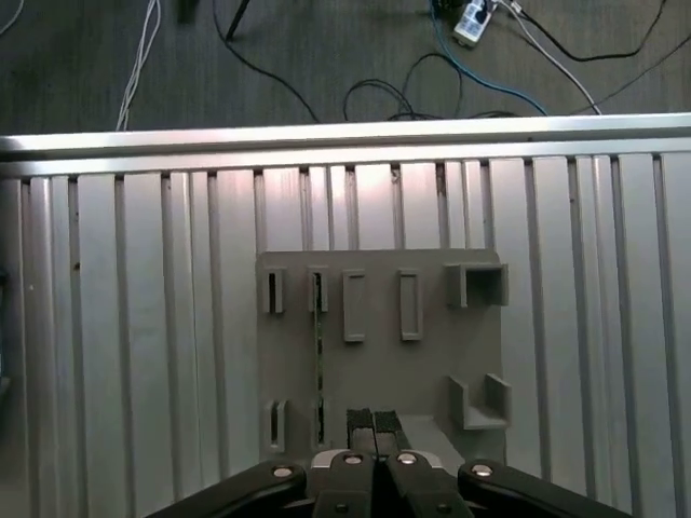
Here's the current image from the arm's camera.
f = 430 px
Need the camera-distance difference: the spot at (437, 60) minus the spot at (361, 231).
a: 0.858 meters b: 0.526 meters c: 0.322 meters d: 1.401 meters
-> a
The spot at (157, 87) and the spot at (435, 193): which of them is farther from the lens?
a: the spot at (157, 87) b: the spot at (435, 193)
-> a
Looking at this photo, what's the depth of the grey fixture plate at (432, 367)?
a: 0.082 meters b: 0.173 meters c: 0.362 meters d: 0.039 meters
-> c
Depth to the spot at (388, 438), please.
a: 0.140 meters b: 0.280 meters
-> a
Is the spot at (267, 84) more distant from the camera than 1.6 meters?
a: No b: Yes
-> a
How far is the spot at (514, 407) from where the picture was taken?
a: 0.527 meters b: 0.370 meters
-> b
